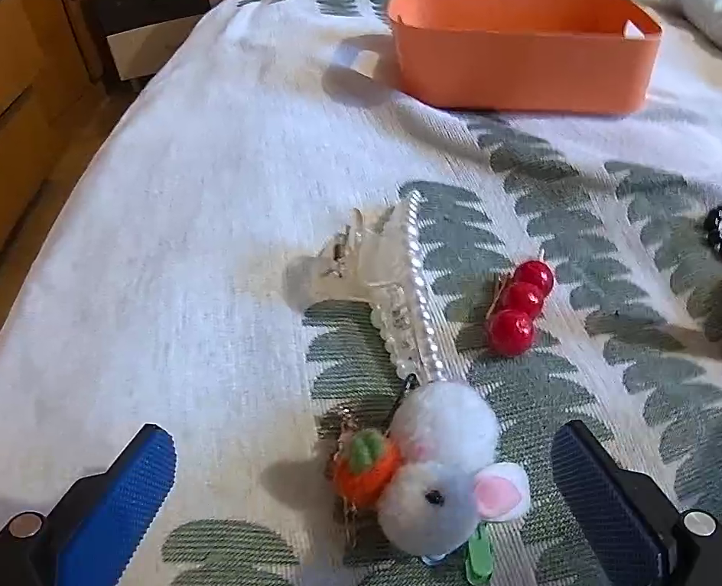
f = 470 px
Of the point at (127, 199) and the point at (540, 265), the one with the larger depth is the point at (127, 199).
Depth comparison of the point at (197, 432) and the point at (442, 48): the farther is the point at (442, 48).
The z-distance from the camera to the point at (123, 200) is 27.1 cm.
